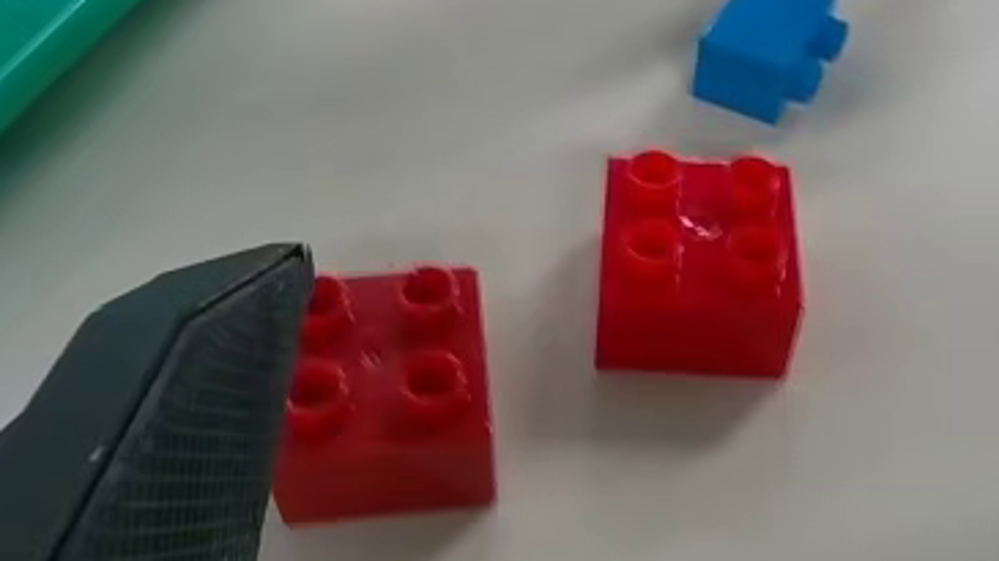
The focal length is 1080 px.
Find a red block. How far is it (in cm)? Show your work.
Position in the image: (699, 258)
Edge pixels: (696, 370), (707, 162)
Size in the image = sqrt((707 - 696)^2 + (370 - 162)^2) = 208 px
Actual size ≈ 3.6 cm
Depth = focal length * actual size / size in the image = 1080 * 3.6 / 208 = 18.7 cm
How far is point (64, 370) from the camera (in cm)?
7.1
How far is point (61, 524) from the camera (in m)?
0.059
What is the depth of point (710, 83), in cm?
22.6
